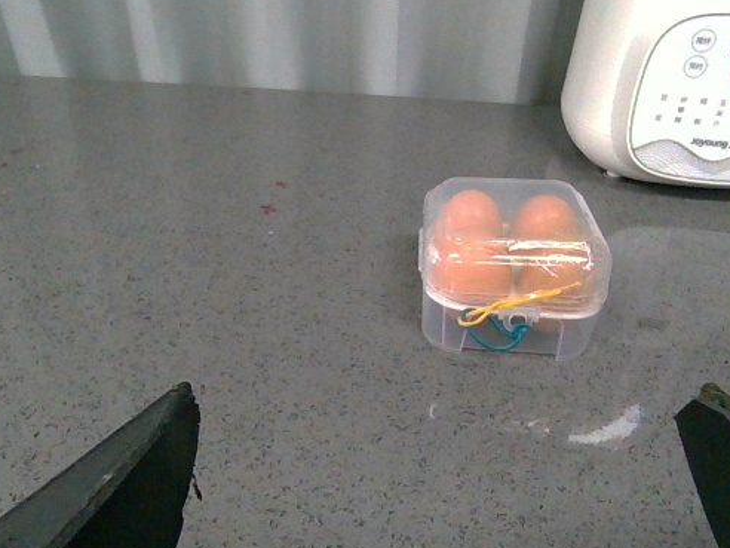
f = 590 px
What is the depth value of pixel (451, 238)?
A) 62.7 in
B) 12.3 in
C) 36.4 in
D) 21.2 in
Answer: B
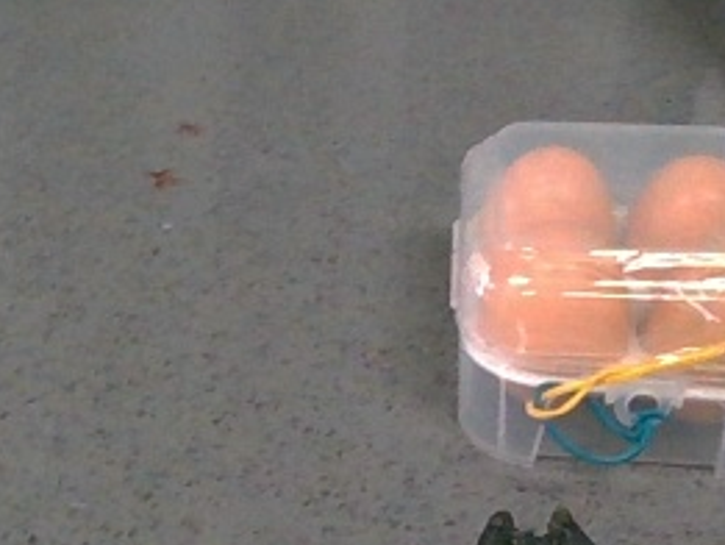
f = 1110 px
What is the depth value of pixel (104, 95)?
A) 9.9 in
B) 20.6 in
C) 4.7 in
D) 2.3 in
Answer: B
